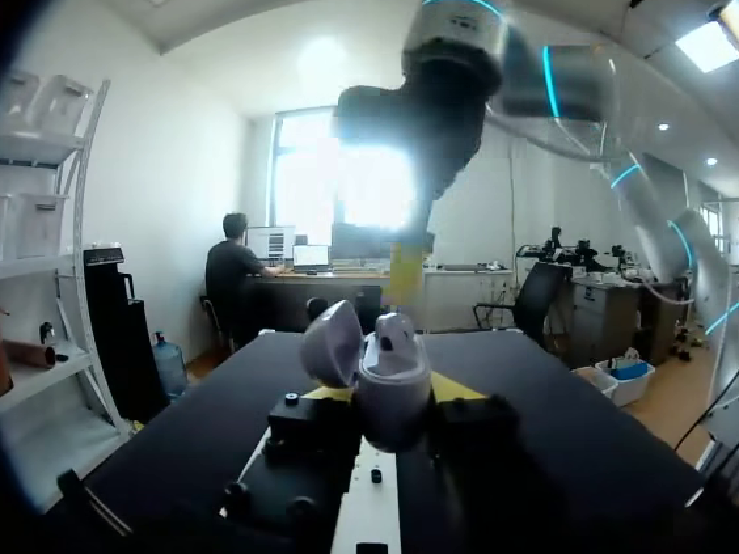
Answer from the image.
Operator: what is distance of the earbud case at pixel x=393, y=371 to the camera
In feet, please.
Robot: approximately 0.3 ft
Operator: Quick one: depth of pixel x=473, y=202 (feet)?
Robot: approximately 8.9 ft
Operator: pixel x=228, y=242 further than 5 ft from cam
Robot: yes
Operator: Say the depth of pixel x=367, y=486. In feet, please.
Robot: approximately 0.7 ft
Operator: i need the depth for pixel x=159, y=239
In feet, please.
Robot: approximately 5.5 ft
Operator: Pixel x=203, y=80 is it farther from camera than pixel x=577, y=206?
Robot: no
